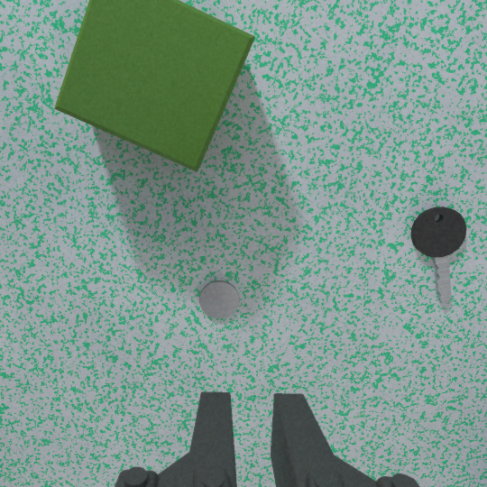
Estimate the distance from the fingertips to the block at pixel x=154, y=75. 4.5 inches
Work out how much the end effector should move sideways and vertically to point at the point at x=427, y=283. right: 3.7 inches / up: 0.3 inches
How far do the fingertips need to slide left or right to match up with the key at pixel x=439, y=243? right: 3.7 inches
lateral/vertical alignment correction for the point at x=137, y=462 left: 2.0 inches / down: 3.9 inches
What about the coin at pixel x=219, y=299, within 1.5 inches of the jaw tips? nope
how much do i slide the jaws over and up or down so they're lined up on the point at x=77, y=198 left: 2.9 inches / up: 1.9 inches
How far forward, along the gripper's axis, is the key at pixel x=439, y=243 from the tips of the jaws? 3.5 inches
For the key at pixel x=439, y=243, give the up-or-down offset from the gripper's boresight in the wrist image. up: 1.2 inches
